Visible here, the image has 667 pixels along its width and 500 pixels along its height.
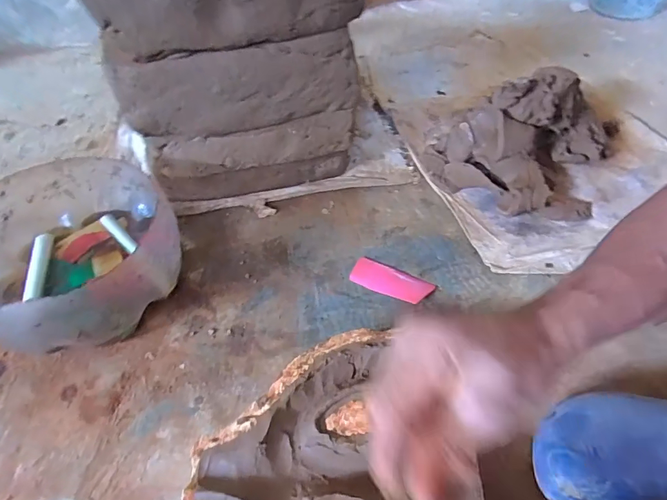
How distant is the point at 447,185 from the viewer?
2.233ft

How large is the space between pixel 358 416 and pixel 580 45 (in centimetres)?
102.1

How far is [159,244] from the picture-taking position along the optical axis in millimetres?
495

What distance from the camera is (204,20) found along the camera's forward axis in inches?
17.49

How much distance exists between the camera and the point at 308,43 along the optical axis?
50.0cm

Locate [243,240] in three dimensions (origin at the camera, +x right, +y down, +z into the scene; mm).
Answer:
(-133, -14, 619)

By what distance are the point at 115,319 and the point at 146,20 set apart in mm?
318

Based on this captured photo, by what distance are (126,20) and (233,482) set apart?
46.3 cm

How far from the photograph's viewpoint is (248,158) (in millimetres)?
603

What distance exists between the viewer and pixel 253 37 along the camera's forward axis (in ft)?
1.55

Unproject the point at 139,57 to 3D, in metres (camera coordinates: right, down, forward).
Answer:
(-0.213, -0.212, 0.459)

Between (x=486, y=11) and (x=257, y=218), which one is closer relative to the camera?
(x=257, y=218)

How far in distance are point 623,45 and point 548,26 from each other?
0.18 metres

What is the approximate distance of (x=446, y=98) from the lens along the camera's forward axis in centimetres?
85.0

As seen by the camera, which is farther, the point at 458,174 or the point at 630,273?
the point at 458,174

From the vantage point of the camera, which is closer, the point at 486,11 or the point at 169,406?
the point at 169,406

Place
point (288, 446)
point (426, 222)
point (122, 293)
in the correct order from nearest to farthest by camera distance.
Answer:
point (288, 446)
point (122, 293)
point (426, 222)

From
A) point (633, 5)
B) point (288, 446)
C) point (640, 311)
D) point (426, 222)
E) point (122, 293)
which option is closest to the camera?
point (640, 311)

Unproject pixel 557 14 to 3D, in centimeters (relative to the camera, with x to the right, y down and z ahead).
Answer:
(59.2, -62.3, 110.4)

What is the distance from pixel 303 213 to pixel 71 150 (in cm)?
46.7

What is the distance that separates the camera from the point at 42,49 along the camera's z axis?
1.05 meters

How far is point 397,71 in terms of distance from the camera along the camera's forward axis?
0.94 m

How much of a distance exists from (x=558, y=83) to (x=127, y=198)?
67.2 centimetres
